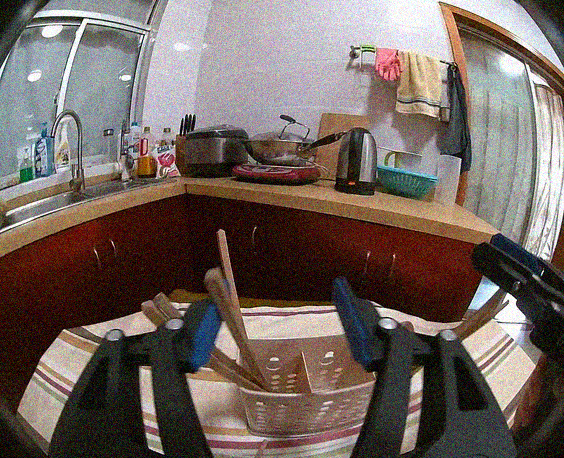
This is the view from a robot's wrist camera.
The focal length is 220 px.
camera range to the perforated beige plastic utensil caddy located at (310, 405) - 14 cm
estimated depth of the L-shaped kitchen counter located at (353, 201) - 59 cm
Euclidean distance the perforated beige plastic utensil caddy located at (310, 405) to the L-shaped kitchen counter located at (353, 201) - 53 cm
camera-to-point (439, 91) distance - 68 cm
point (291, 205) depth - 62 cm
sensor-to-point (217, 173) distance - 90 cm
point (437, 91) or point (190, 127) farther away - point (190, 127)
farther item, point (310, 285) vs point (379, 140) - point (379, 140)
